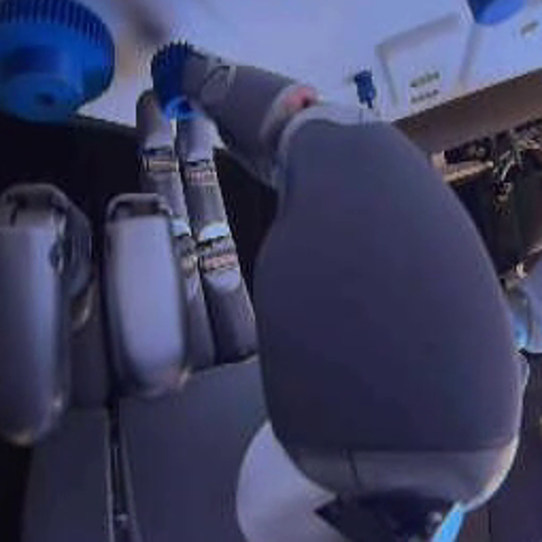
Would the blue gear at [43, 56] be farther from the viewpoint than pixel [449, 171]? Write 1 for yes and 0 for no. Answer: 0
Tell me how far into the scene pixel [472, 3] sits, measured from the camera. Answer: 4.5 centimetres
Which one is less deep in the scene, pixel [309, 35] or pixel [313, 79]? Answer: pixel [309, 35]
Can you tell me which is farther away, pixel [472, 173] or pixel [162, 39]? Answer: pixel [472, 173]
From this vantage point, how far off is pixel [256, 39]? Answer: 11.4 centimetres
